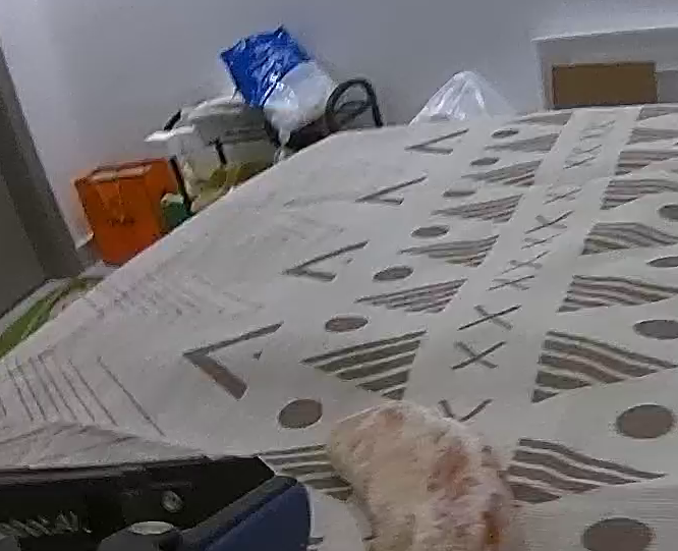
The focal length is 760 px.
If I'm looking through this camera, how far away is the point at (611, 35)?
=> 1.58 meters.
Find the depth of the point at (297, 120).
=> 1.94 meters.
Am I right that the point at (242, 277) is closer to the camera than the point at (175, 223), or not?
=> Yep.
